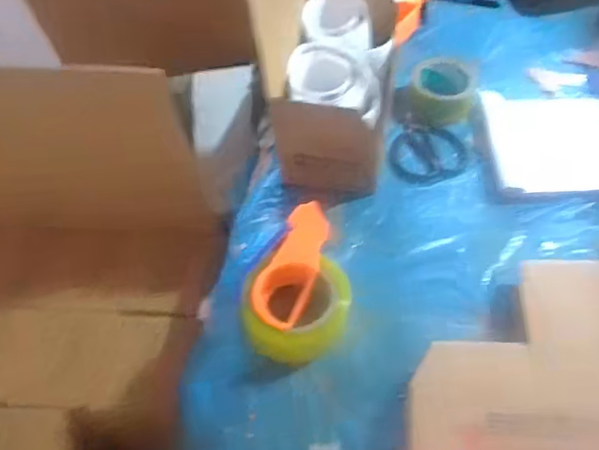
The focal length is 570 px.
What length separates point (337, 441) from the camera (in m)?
0.557

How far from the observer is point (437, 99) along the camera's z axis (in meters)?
0.804

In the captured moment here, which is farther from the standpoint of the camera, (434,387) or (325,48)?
(325,48)

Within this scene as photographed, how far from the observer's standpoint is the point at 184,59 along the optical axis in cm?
119.4

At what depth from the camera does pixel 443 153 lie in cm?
77.6

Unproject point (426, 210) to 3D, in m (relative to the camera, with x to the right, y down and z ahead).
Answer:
(0.164, -0.018, 0.717)

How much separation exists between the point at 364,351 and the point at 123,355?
31.6 centimetres

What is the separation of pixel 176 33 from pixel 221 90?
16.0 cm

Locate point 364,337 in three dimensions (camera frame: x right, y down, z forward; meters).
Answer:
(0.071, 0.120, 0.596)

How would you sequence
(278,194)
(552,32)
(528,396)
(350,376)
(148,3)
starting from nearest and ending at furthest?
(528,396) → (350,376) → (278,194) → (552,32) → (148,3)

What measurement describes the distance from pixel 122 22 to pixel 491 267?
848 mm

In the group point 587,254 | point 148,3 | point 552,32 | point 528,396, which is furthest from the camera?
point 148,3

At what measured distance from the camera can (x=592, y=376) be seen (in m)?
0.503

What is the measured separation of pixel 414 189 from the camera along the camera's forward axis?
741mm

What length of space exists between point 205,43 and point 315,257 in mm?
710

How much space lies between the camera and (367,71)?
2.394ft

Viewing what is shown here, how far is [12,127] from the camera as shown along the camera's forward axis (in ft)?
3.352

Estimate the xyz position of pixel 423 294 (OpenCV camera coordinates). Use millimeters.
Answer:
(142, 78, 628)

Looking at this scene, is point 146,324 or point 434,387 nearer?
point 434,387

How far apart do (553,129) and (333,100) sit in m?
0.325

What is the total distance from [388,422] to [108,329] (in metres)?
0.400

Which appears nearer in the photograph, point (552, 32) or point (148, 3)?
point (552, 32)

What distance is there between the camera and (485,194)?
725mm
